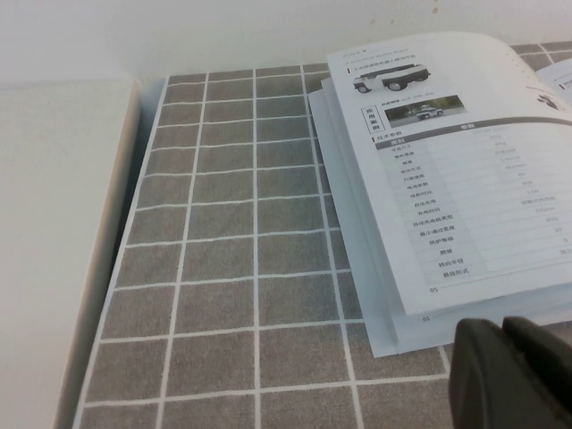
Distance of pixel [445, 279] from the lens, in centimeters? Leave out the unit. 29
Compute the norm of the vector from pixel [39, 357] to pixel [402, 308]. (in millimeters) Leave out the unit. 213
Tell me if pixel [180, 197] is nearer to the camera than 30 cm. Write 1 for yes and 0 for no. 0
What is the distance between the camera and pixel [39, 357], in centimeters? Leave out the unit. 32
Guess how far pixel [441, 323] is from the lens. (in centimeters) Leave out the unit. 31
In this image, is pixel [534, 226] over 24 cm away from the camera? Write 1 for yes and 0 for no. 1
